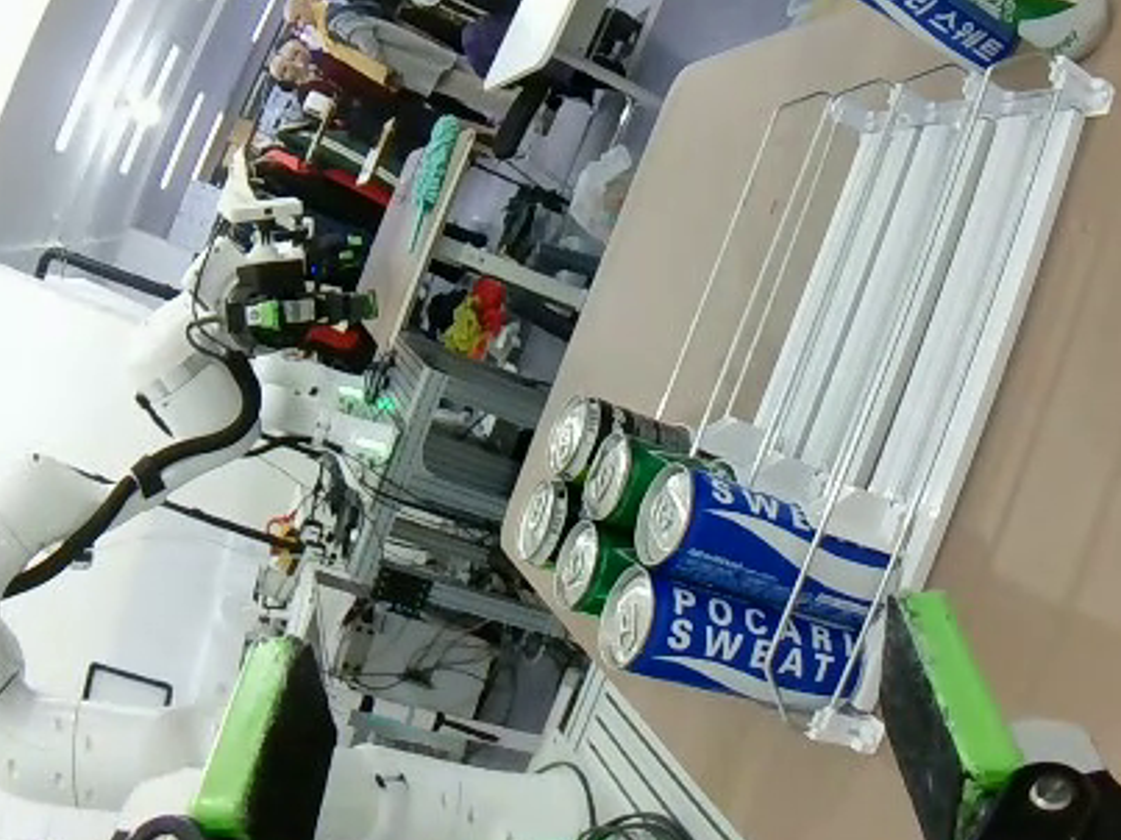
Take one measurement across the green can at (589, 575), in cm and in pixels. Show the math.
Actual size ≈ 4.6 cm
Endpoints: (574, 610), (609, 534)
Size in pixels = √((609 - 574)² + (610 - 534)²) = 84 px
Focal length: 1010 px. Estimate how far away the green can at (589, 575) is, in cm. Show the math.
Distance from the camera = focal length · actual size / size in pixels = 1010 · 4.6 / 84 = 55.3 cm
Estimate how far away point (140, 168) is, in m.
4.722
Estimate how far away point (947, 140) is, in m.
0.614
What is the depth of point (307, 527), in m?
2.818
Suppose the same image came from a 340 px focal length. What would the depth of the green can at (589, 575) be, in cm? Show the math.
Distance from the camera = focal length · actual size / size in pixels = 340 · 4.6 / 84 = 18.6 cm
